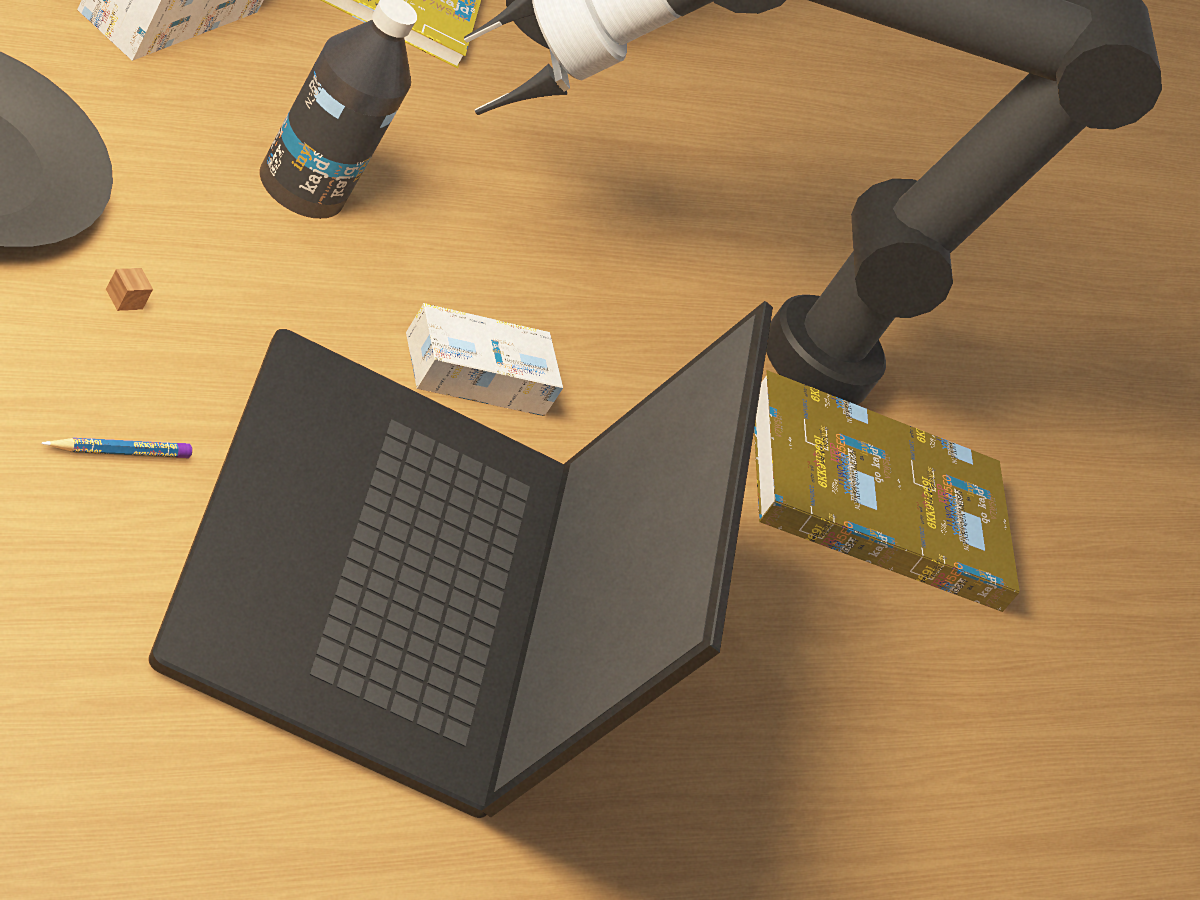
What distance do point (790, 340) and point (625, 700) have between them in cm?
60.8

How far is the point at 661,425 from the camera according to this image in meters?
1.913

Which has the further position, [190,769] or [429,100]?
[429,100]

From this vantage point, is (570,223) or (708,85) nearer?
(570,223)

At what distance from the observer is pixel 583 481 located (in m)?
1.966

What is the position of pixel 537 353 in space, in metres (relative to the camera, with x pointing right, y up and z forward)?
(-0.046, 0.072, 2.057)

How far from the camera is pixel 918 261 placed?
214.7cm

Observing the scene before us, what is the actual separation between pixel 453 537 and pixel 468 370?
157mm

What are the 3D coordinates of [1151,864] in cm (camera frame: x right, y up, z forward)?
(40.8, -30.6, 204.6)

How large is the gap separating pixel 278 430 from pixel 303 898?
37.7 centimetres

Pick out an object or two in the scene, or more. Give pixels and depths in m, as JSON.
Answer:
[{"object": "laptop", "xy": [461, 568], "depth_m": 1.891}, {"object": "pencil", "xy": [123, 447], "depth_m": 1.824}]

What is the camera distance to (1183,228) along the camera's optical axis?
273.1 cm

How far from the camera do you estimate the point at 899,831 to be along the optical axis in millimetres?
1940

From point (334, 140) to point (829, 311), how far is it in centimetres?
43.4

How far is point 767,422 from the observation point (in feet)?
7.089

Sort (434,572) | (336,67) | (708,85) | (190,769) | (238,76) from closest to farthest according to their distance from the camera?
(190,769) < (434,572) < (336,67) < (238,76) < (708,85)

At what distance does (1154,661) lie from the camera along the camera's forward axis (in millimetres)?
2219

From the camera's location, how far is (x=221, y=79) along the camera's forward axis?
2.158 metres
